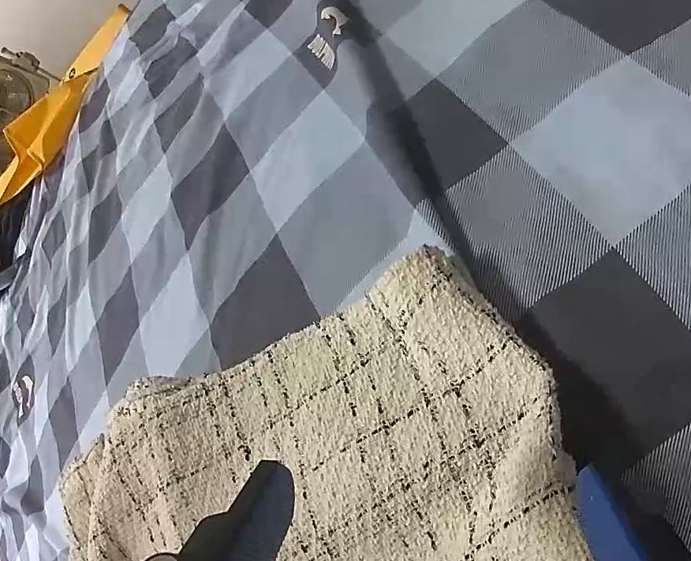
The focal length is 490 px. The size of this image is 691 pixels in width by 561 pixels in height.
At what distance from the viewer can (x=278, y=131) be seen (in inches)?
12.55

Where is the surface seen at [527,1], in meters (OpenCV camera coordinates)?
(0.091, -0.158, 0.223)

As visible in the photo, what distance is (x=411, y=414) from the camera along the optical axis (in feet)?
0.58

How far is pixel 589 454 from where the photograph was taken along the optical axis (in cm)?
14.6

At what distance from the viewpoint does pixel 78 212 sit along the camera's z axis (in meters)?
0.56

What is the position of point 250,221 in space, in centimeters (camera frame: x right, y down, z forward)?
(-6.0, -3.7, 30.3)

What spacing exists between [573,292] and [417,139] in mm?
115

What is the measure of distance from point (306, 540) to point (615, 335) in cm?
15.8

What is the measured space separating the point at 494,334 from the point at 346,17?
26.5cm

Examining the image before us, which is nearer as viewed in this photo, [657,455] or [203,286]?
[657,455]

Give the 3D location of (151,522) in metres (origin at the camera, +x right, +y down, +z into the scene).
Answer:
(-0.120, 0.135, 0.244)

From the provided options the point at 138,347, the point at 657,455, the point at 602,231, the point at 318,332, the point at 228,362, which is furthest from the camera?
the point at 138,347

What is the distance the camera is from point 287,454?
215mm

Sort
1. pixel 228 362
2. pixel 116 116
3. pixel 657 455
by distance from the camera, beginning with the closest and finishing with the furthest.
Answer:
1. pixel 657 455
2. pixel 228 362
3. pixel 116 116

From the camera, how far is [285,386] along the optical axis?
8.91 inches

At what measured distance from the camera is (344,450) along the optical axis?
195 millimetres

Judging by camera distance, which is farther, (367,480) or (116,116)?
(116,116)

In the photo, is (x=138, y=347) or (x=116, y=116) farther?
(x=116, y=116)

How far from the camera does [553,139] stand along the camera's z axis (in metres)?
0.19

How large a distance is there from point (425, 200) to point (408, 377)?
86mm

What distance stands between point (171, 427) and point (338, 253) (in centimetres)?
13.2

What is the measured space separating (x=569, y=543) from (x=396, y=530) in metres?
0.07

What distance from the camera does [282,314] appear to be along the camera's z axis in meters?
0.26
